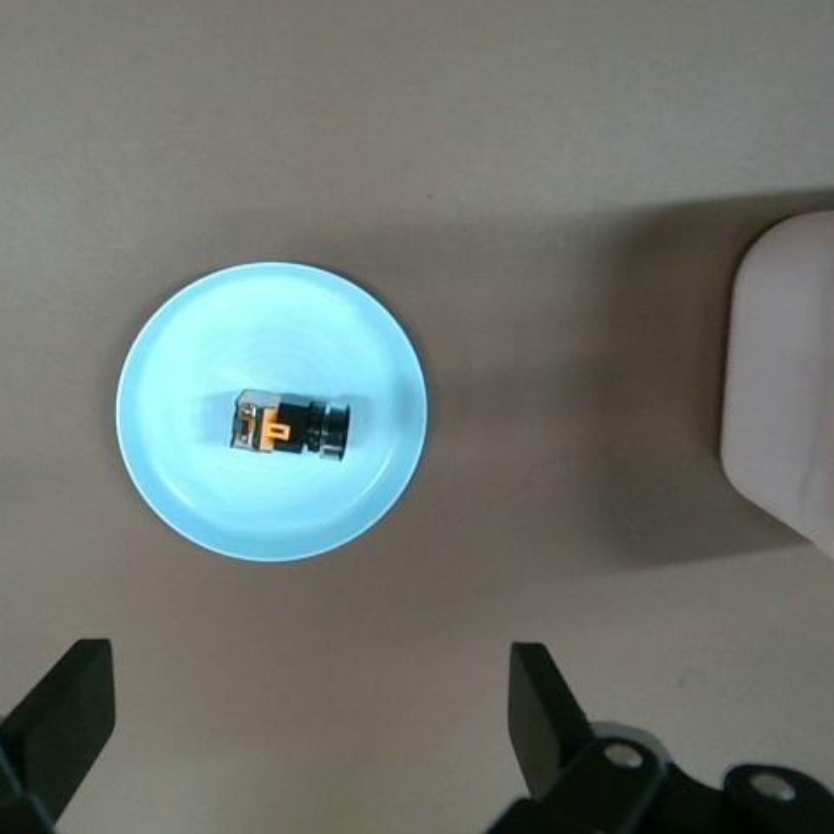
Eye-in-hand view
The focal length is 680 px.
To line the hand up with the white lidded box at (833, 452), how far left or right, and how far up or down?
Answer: 26.0 cm to the right, then 3.1 cm up.
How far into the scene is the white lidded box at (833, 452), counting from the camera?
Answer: 34.7 cm.
